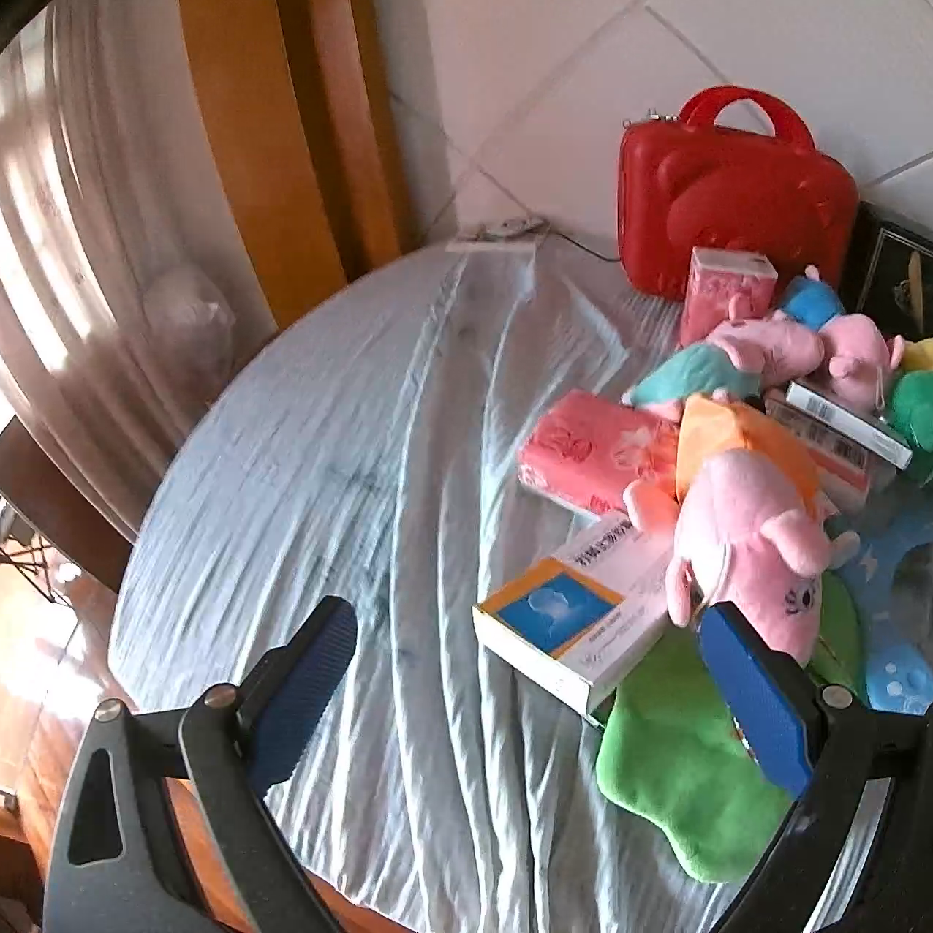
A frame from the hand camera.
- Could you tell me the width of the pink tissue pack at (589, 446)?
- 10.3 cm
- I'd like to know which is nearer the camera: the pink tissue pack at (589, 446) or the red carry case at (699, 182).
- The pink tissue pack
